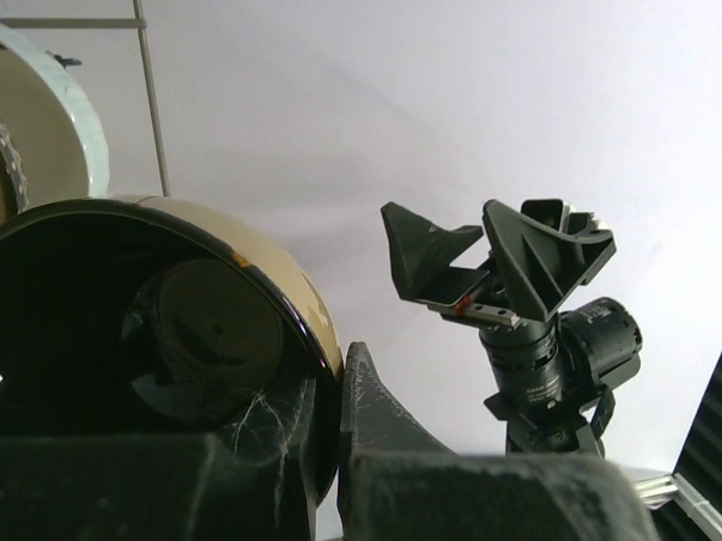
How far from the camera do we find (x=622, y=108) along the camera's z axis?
56.4cm

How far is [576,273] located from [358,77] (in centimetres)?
30.7

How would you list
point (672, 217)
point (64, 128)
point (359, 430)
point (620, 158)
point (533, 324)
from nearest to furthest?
1. point (359, 430)
2. point (64, 128)
3. point (533, 324)
4. point (620, 158)
5. point (672, 217)

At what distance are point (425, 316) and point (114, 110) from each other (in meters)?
0.431

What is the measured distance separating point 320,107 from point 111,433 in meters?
0.404

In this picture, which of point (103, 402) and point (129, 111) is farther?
point (129, 111)

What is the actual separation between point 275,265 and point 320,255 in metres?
0.444

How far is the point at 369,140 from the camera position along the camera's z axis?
514 millimetres

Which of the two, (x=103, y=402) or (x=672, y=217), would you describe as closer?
(x=103, y=402)

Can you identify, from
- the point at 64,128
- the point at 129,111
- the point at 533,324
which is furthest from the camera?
the point at 129,111

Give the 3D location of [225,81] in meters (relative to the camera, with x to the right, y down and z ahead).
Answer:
(-0.133, -0.185, 0.456)

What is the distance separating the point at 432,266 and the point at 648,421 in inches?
28.36

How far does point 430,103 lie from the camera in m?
0.511

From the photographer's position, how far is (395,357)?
64.9cm

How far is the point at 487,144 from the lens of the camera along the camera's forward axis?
0.546 metres

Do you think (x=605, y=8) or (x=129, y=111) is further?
(x=605, y=8)

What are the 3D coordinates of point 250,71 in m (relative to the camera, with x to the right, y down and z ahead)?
(-0.109, -0.196, 0.457)

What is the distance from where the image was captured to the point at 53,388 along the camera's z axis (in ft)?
0.474

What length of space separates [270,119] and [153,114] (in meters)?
0.112

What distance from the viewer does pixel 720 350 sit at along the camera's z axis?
0.803 meters

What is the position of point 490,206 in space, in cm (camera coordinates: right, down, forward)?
(7.4, -3.7, 26.7)

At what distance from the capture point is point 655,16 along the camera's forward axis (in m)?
0.525

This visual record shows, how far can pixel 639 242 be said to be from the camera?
65.7 centimetres
